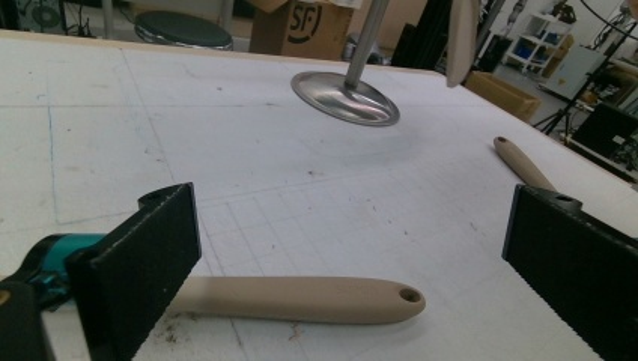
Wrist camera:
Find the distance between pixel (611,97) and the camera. 129.3 in.
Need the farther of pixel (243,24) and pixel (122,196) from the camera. Pixel (243,24).
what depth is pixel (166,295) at 2.9 in.
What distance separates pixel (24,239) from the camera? 6.3 in.
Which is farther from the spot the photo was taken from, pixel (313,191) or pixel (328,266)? Pixel (313,191).
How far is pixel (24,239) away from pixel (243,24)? 100.1 in.
